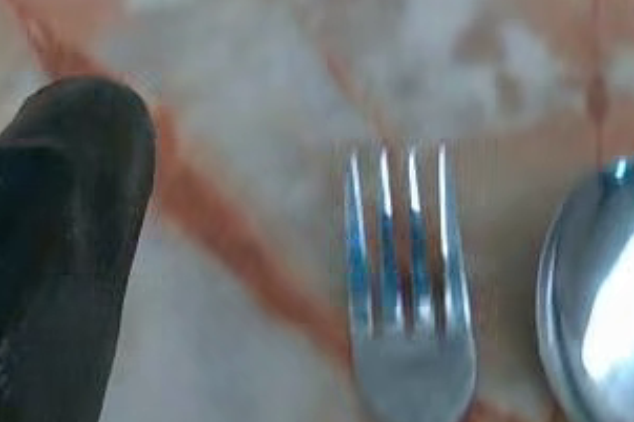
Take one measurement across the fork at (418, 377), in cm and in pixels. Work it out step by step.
Real span ≈ 2.2 cm
Opposite edges: (359, 384), (474, 371)
Apparent span = √((474 - 359)² + (384 - 371)²) = 116 px
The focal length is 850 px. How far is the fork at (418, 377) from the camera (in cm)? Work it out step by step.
Depth = focal length × real span / apparent span = 850 × 2.2 / 116 = 16.1 cm
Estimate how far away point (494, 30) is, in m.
0.21
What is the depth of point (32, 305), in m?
0.06
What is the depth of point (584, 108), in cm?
19.6
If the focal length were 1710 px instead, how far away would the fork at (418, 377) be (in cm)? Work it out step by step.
Depth = focal length × real span / apparent span = 1710 × 2.2 / 116 = 32.4 cm
